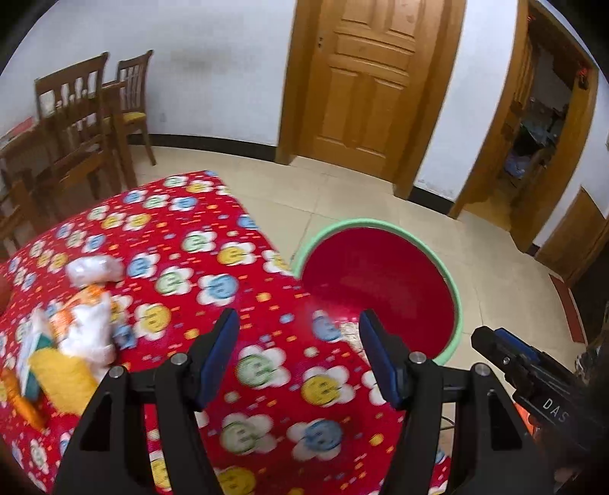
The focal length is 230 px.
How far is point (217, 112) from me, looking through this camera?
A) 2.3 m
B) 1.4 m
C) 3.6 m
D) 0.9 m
B
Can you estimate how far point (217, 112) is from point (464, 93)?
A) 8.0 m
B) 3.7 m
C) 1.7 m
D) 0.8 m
C
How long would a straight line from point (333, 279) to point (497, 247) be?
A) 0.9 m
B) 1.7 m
B
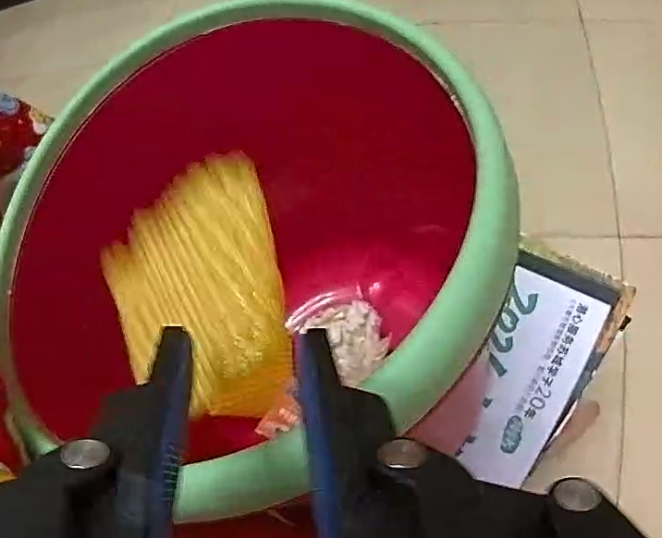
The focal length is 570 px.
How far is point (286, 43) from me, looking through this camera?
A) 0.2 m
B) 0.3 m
B
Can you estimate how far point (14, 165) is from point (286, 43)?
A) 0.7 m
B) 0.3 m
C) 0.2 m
B
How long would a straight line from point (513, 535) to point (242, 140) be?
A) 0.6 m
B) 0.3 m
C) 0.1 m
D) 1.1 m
B
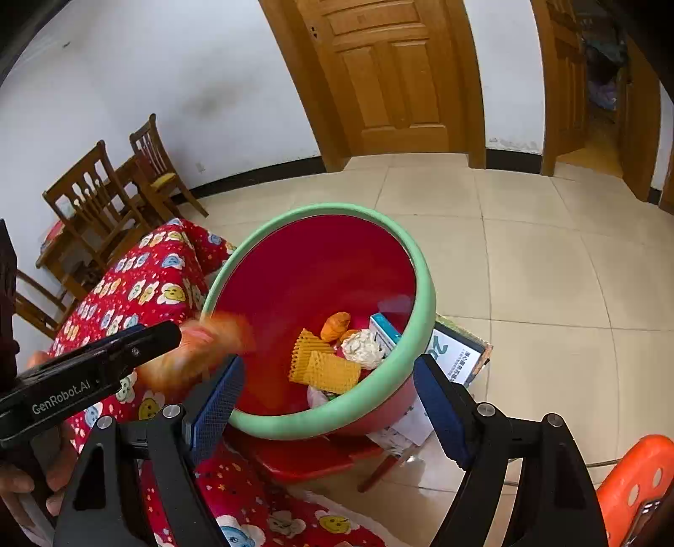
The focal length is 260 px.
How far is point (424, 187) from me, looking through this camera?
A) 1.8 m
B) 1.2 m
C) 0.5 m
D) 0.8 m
B
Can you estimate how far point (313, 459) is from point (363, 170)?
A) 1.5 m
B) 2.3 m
A
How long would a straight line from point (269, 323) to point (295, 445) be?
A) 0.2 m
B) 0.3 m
A
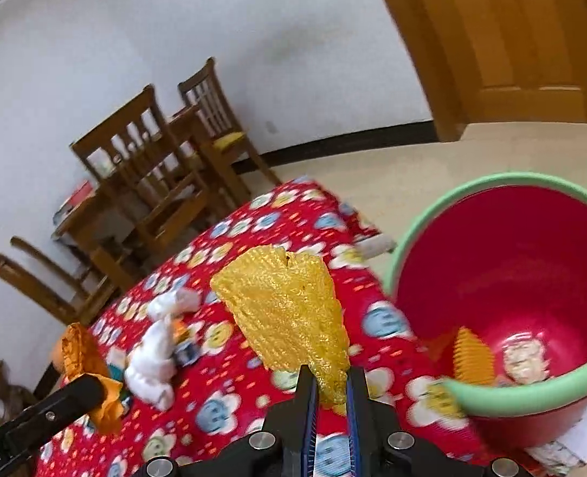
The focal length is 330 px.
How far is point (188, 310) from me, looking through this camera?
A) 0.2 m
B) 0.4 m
B
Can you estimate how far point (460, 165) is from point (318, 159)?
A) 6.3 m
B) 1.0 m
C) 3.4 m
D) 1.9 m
B
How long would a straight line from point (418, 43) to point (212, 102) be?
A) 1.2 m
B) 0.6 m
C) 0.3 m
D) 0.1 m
A
